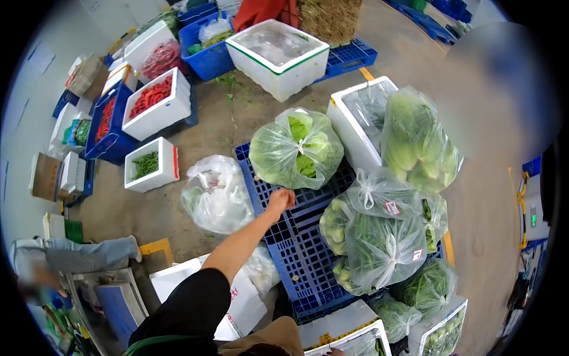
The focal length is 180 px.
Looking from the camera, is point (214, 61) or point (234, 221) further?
point (214, 61)

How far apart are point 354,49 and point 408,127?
4.513ft

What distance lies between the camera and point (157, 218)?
49.80 inches

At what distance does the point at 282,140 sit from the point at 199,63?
46.23 inches

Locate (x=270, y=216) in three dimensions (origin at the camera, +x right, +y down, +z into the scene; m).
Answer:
(-0.020, 0.105, 0.517)

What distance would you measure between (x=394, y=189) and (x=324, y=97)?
3.337 feet

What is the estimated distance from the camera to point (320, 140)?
2.561ft

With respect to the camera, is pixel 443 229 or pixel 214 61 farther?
pixel 214 61

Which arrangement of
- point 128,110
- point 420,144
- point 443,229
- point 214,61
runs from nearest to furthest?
point 420,144, point 443,229, point 128,110, point 214,61

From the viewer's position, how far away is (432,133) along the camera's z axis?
42.7 cm

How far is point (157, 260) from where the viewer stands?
45.86 inches

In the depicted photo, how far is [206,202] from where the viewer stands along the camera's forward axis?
95.3 centimetres

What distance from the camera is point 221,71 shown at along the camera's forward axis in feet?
4.576

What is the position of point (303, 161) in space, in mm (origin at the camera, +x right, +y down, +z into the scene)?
(113, -79, 780)

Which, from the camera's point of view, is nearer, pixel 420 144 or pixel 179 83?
pixel 420 144

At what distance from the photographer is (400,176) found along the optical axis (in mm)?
573

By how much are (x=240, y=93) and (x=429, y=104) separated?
1363mm

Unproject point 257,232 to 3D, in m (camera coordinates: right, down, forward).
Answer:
(-0.052, 0.138, 0.469)

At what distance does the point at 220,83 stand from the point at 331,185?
1326 millimetres

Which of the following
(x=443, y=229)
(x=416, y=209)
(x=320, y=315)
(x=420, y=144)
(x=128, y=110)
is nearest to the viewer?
(x=420, y=144)

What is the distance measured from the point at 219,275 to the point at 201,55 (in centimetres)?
160.1

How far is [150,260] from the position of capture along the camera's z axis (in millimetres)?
1179

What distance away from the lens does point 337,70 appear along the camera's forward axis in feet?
4.335
